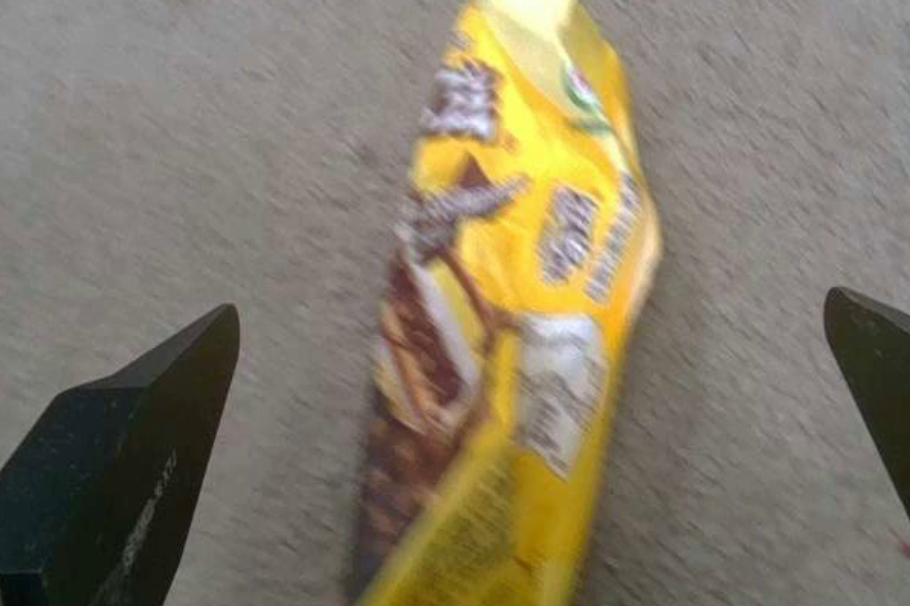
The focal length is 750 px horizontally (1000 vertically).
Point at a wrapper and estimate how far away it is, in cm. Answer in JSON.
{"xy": [501, 373], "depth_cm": 17.8}
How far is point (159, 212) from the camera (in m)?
0.237
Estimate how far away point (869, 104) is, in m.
0.233
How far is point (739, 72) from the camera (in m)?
0.243
